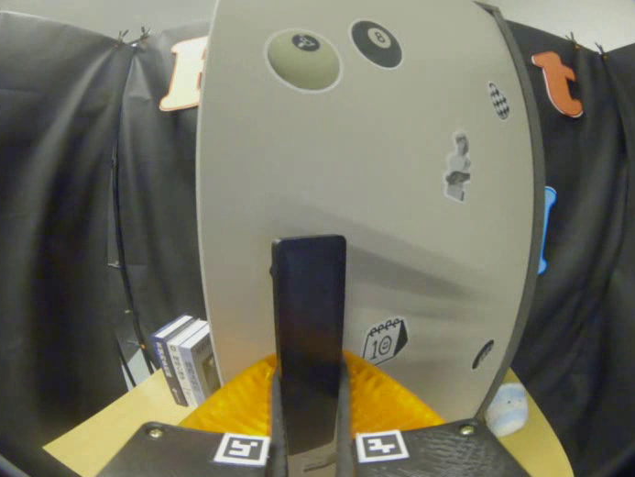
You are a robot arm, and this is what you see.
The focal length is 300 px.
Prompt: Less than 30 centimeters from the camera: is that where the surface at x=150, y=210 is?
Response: no

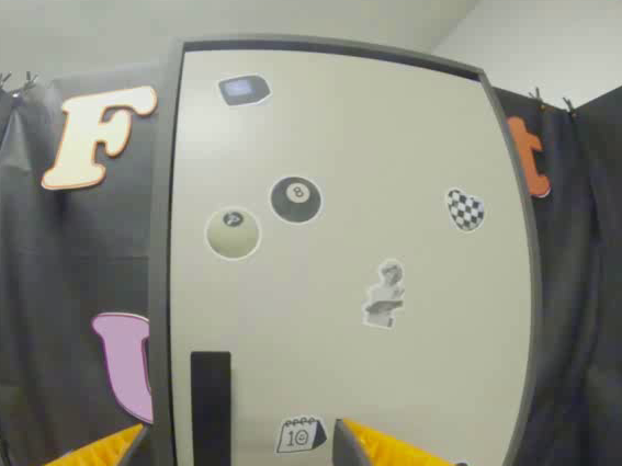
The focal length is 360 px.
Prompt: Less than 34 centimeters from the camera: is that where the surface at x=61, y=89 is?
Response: no

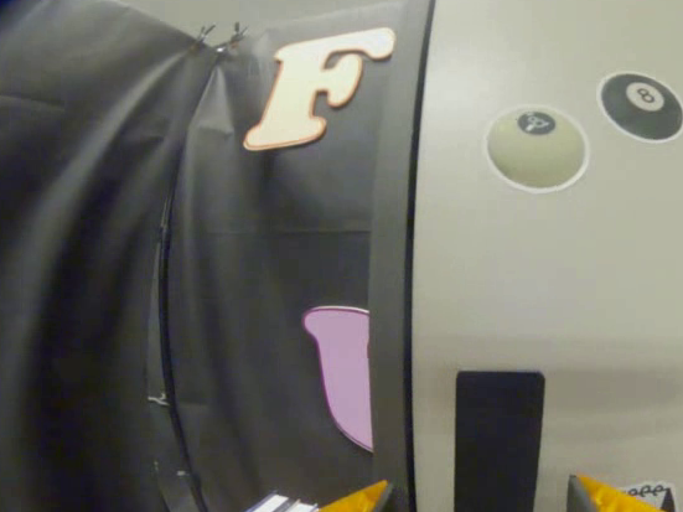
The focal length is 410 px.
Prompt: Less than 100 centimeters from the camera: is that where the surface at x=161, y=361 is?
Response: yes

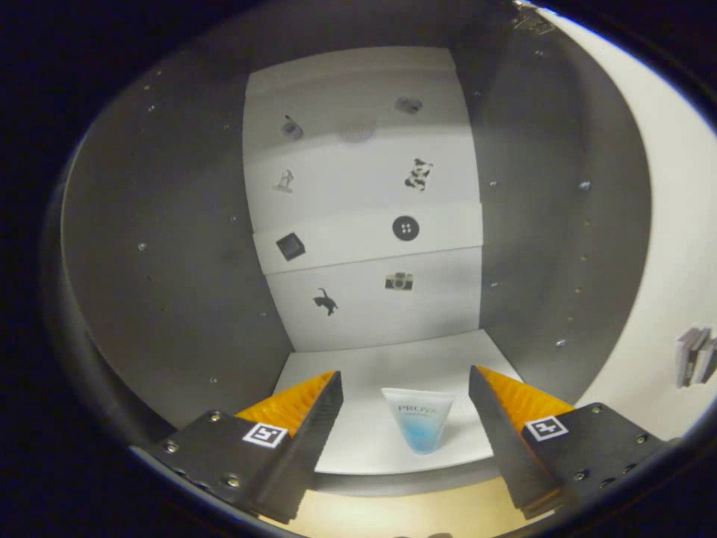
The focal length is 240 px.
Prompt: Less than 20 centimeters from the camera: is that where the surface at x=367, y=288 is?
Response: no

